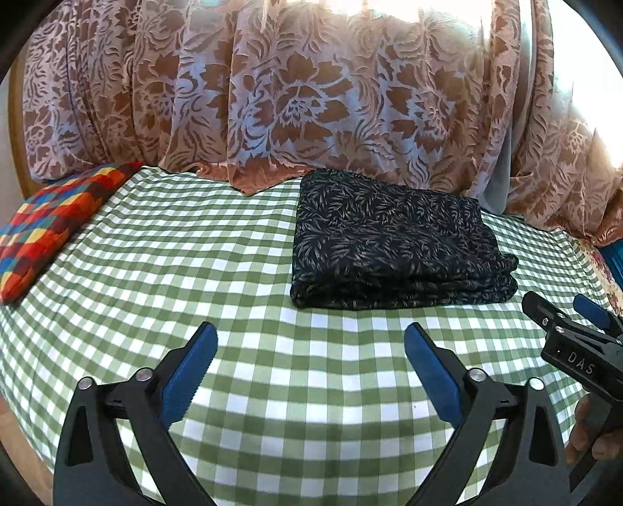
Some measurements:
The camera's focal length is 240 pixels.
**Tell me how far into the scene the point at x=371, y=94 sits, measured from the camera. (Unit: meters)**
The point at x=371, y=94 sits about 0.344 meters away.

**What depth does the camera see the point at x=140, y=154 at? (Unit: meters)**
It's about 0.444 meters away.

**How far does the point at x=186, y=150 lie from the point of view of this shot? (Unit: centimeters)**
I'd estimate 41.6 centimeters.

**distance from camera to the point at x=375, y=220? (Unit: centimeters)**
27.6 centimeters from the camera.

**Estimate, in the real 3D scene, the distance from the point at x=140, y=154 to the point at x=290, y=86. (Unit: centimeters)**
Approximately 40.3 centimeters.

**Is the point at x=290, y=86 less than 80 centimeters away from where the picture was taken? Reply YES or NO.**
YES.

